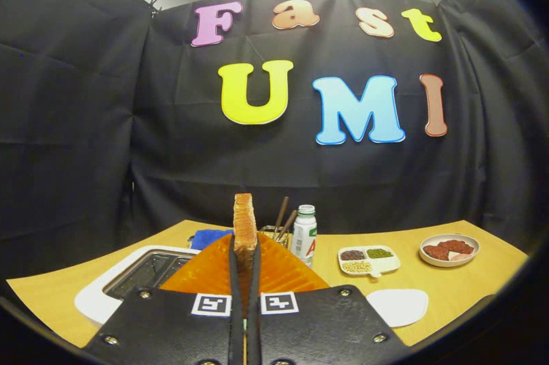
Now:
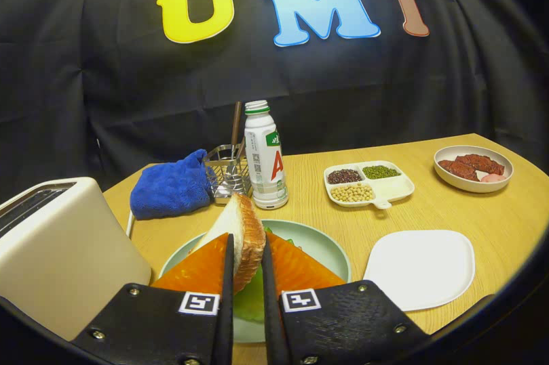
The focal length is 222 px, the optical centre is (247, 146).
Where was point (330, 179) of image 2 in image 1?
[342, 256]
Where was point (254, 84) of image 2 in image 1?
[292, 173]
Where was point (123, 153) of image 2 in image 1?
[159, 203]
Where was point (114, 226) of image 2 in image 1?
hidden
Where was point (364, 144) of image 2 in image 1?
[371, 230]
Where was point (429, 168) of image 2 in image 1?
[415, 251]
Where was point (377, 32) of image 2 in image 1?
[402, 137]
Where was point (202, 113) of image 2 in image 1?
[242, 187]
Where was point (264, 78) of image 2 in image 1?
[301, 169]
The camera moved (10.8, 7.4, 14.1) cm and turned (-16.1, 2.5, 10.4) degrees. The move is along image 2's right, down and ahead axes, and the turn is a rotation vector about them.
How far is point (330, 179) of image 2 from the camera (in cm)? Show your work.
Same point in image 1: (342, 256)
Lens distortion: too large to triangulate
Estimated depth ≈ 41.9 cm
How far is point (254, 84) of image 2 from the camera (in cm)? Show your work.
Same point in image 1: (292, 173)
Lens distortion: too large to triangulate
Estimated depth ≈ 67.7 cm
